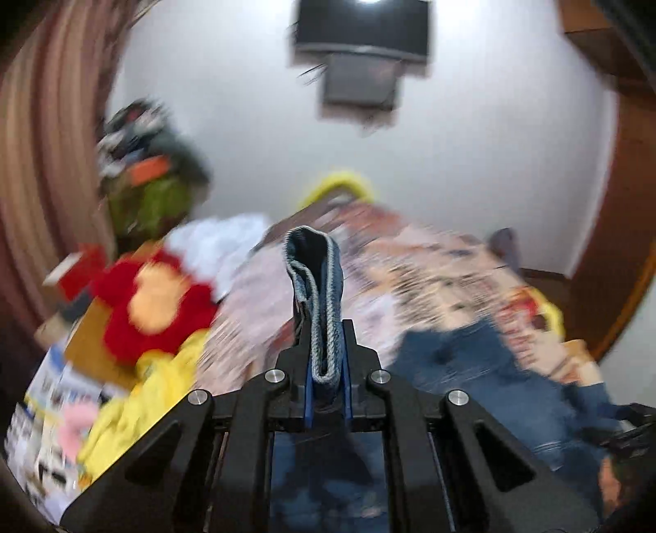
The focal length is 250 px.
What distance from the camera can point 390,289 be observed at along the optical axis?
1.701ft

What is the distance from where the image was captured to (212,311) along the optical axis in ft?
1.658

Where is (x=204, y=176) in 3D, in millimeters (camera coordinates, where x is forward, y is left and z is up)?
(1389, 789, 557)

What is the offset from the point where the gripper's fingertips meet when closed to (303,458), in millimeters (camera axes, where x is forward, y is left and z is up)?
(106, 31, -199)

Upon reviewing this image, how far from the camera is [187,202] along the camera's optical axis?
1468mm

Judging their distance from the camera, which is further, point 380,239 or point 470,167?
point 470,167

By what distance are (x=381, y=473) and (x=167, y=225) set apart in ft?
4.992

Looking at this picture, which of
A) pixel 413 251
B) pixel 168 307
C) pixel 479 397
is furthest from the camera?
pixel 413 251

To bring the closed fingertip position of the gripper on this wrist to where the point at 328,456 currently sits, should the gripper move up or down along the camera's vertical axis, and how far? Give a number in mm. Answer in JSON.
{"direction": "down", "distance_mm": 196}

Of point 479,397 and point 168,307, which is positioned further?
point 168,307

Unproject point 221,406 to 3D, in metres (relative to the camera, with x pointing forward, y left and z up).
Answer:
(0.060, 0.031, -0.042)

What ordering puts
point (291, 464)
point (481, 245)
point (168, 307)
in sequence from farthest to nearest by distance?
point (481, 245) → point (168, 307) → point (291, 464)

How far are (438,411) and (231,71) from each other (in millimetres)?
1676

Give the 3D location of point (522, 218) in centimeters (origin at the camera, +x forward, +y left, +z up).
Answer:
(139.6, -139.0, 32.5)

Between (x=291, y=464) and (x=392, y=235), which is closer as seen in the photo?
(x=291, y=464)

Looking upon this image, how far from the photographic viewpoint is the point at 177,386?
11.59 inches

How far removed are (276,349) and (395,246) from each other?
1.348ft

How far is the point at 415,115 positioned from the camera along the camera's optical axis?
117.4 centimetres

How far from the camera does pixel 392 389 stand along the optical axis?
0.064 m

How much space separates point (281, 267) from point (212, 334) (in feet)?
0.755

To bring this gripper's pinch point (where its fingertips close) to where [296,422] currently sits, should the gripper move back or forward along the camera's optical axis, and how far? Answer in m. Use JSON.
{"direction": "back", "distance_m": 0.072}

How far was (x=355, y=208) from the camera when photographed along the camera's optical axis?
2.495ft

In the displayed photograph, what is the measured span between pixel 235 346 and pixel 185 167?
1.331 metres

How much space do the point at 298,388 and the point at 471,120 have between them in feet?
5.281

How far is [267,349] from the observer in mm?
376

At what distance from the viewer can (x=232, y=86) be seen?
1.139 m

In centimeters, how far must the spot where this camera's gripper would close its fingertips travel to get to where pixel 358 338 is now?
30.2
